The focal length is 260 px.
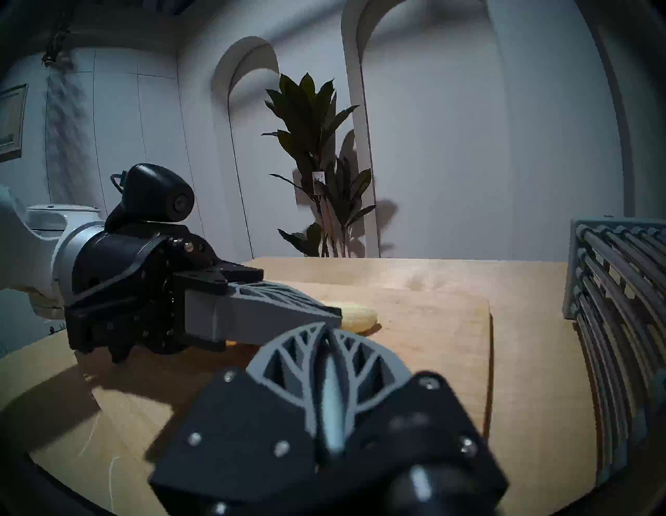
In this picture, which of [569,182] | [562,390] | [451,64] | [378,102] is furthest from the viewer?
[378,102]

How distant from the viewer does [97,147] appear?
161.0 centimetres

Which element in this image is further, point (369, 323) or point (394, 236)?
point (394, 236)

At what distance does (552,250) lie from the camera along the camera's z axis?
103.0cm

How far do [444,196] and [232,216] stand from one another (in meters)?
1.769

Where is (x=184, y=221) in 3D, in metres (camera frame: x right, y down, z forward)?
(-1.364, -0.348, 2.283)

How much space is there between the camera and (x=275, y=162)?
1999 millimetres

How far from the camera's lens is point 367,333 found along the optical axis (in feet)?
0.659

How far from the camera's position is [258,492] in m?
0.048

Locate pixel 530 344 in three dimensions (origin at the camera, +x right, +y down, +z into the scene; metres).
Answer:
(0.157, 0.067, 0.176)

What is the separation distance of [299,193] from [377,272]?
143.5cm

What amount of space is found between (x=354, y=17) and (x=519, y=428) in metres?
1.979

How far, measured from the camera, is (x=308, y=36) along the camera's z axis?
54.29 inches

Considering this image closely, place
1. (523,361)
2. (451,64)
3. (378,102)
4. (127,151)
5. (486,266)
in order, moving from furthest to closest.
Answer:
1. (127,151)
2. (378,102)
3. (451,64)
4. (486,266)
5. (523,361)

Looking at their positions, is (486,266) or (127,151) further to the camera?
(127,151)

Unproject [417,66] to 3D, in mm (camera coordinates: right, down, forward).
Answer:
(499, -1090, 1296)

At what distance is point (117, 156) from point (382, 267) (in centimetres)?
238.8

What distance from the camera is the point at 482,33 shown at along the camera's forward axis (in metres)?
1.059

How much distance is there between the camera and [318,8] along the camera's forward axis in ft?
4.244

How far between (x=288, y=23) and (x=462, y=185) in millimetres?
1518

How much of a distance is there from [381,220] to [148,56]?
8.365 feet

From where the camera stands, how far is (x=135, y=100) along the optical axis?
71.14 inches
